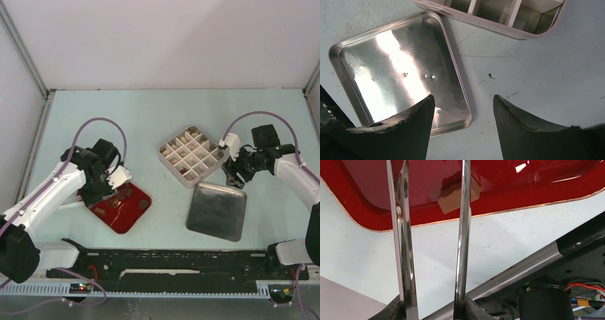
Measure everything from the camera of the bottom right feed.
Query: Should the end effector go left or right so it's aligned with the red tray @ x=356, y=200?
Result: left
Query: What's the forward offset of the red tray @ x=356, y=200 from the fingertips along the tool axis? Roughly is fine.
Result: 0.12 metres
